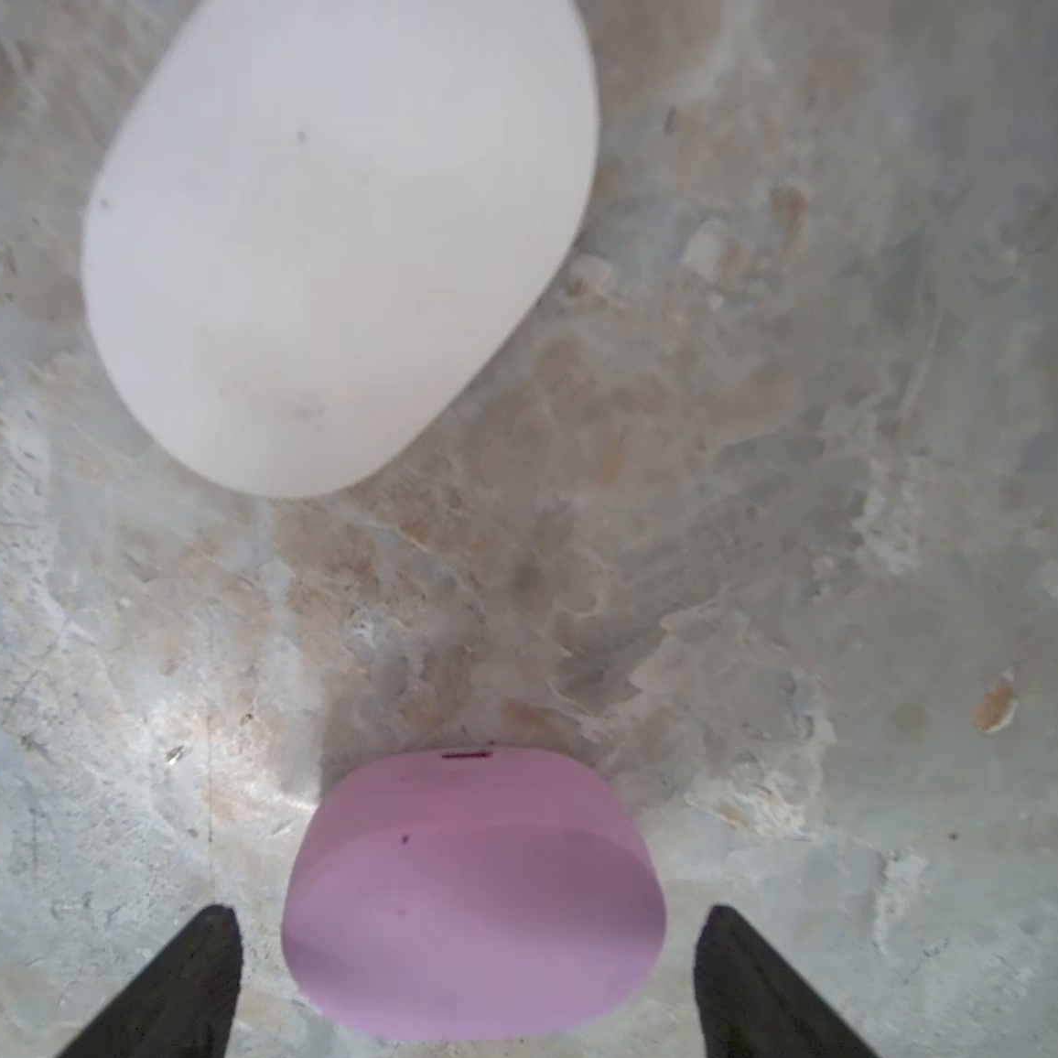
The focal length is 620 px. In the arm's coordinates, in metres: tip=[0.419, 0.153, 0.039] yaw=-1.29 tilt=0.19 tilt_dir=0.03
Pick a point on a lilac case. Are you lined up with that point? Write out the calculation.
Lilac case: pixel (463, 959)
Going straight down, the gripper lands at: (462, 934)
Gap right in the picture ~ 0.000 m
Gap up in the picture ~ -0.001 m
Picture right, in the arm's axes = (cos(yaw), sin(yaw)) = (cos(-1.29), sin(-1.29)) = (0.277, -0.961)
Picture up, in the arm's axes = (-sin(yaw), cos(yaw)) = (0.961, 0.277)
Move = gap right * picture right + gap up * picture up = 0.000 * (0.277, -0.961) + (-0.001) * (0.961, 0.277) = (-0.001, 0.000) m
Target = tip + move = (0.419, 0.153) + (-0.001, 0.000) = (0.418, 0.153) m
Length of the move = sqrt((-0.001)**2 + 0.000**2) = 0.001 m
Lined up (within 0.02 m)? 0.001 < 0.02, so yes
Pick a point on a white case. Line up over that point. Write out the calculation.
White case: pixel (339, 246)
Going straight down, the gripper lands at: (462, 934)
Gap right in the picture ~ -0.014 m
Gap up in the picture ~ 0.088 m
Picture right, in the arm's axes = (cos(yaw), sin(yaw)) = (cos(-1.29), sin(-1.29)) = (0.277, -0.961)
Picture up, in the arm's axes = (-sin(yaw), cos(yaw)) = (0.961, 0.277)
Move = gap right * picture right + gap up * picture up = -0.014 * (0.277, -0.961) + 0.088 * (0.961, 0.277) = (0.081, 0.038) m
Target = tip + move = (0.419, 0.153) + (0.081, 0.038) = (0.500, 0.191) m
Length of the move = sqrt(0.081**2 + 0.038**2) = 0.089 m
Lined up before the move (within 0.02 m)? 0.089 >= 0.02, so no
